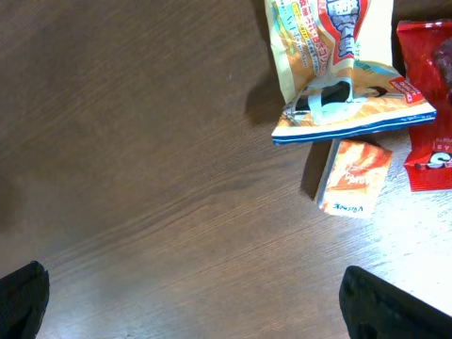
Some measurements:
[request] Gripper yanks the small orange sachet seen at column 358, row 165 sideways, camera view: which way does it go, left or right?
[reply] left
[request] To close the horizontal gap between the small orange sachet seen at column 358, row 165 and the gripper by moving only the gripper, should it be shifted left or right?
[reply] right
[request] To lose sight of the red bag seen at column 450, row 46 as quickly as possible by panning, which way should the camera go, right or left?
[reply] left
